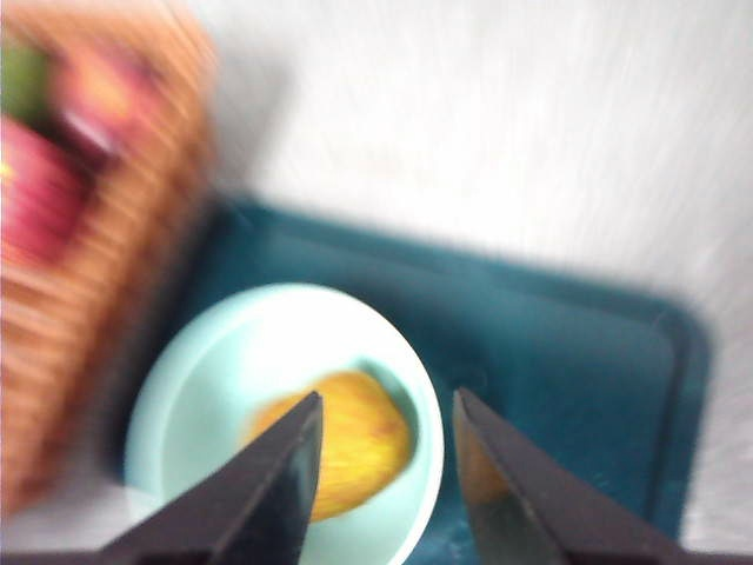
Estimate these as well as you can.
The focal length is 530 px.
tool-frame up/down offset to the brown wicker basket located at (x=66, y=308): down 2.5cm
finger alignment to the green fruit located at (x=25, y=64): left 20.3cm / up 7.8cm
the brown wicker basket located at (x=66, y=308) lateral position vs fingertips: left 14.2cm
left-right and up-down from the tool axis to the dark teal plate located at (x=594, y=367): right 9.1cm / down 4.8cm
